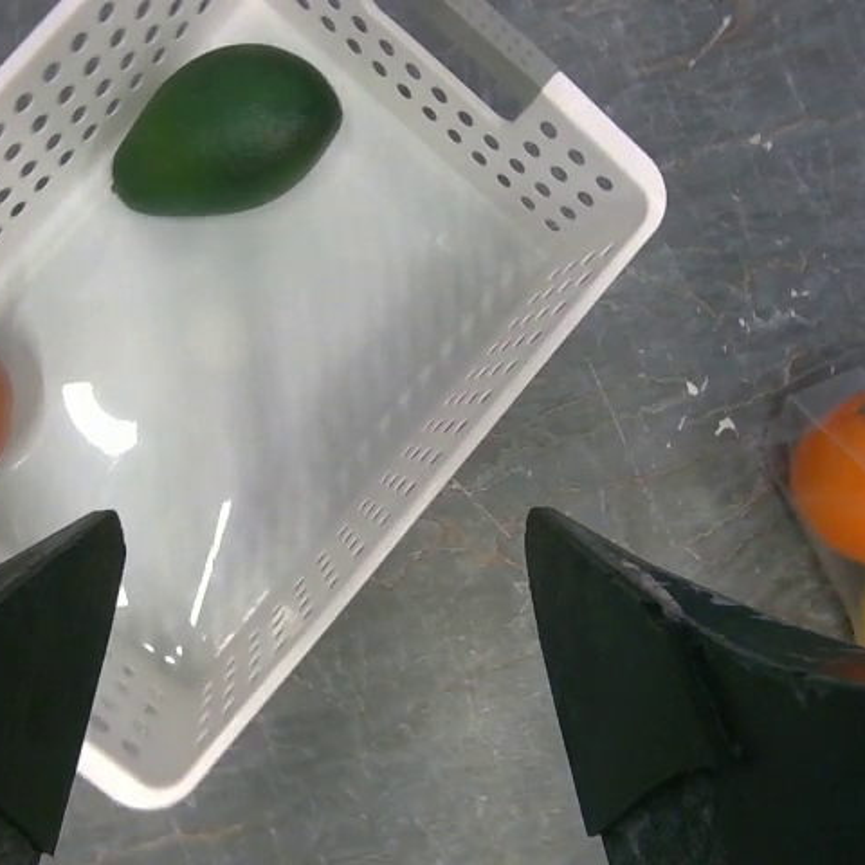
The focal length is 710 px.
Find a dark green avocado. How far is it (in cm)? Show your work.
Pixel: (227, 130)
Edges: (150, 214), (304, 59)
Size in the image = √((304 - 150)² + (214 - 59)²) = 218 px
True size ≈ 8.7 cm
Distance from the camera = focal length × true size / size in the image = 710 × 8.7 / 218 = 28.3 cm
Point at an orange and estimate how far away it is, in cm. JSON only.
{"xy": [847, 478], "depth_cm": 29.3}
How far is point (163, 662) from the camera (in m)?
0.314
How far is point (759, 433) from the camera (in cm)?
34.4
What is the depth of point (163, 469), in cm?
31.7
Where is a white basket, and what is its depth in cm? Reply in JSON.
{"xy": [537, 343], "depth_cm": 25.5}
